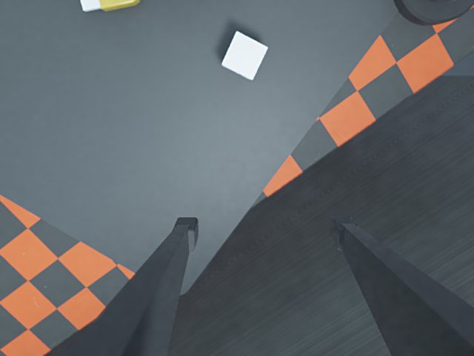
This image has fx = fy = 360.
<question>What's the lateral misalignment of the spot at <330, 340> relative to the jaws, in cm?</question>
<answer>10.5 cm to the right.</answer>
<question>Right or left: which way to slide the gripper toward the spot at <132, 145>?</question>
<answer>Left.</answer>
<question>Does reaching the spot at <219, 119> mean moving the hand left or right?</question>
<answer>Left.</answer>
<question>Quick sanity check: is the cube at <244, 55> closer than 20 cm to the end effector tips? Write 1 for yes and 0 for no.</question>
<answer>0</answer>
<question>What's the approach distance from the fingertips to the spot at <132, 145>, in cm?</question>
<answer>25.9 cm.</answer>
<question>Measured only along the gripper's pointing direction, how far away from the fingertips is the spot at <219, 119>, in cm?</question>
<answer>26.2 cm.</answer>
